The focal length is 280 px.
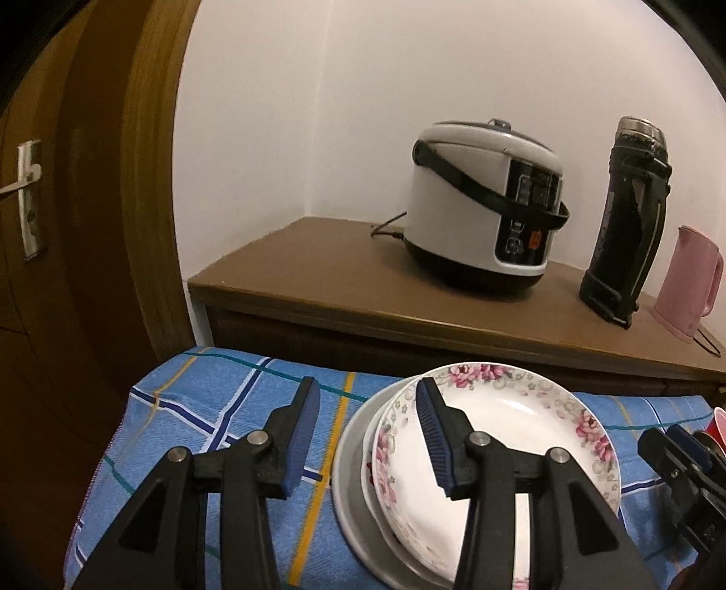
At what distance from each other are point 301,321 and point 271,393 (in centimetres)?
8.6

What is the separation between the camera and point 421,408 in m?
0.111

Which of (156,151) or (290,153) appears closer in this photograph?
(156,151)

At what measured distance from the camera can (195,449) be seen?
148mm

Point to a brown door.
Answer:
(68,227)

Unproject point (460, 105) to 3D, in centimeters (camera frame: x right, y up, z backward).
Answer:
(20.2, 44.0, -44.7)

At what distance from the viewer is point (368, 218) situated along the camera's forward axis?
1.984ft

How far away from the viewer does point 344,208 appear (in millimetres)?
601

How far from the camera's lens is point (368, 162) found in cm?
54.3

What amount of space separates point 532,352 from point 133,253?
394 millimetres

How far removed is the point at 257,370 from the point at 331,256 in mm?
202

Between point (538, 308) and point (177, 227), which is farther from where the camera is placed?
point (538, 308)

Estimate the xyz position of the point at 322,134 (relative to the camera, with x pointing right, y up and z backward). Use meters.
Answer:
(-0.096, 0.392, -0.522)

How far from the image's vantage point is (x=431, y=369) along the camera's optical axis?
27.1 cm

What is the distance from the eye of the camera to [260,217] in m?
0.413

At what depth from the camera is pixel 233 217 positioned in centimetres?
33.6

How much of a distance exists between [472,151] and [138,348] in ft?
1.360
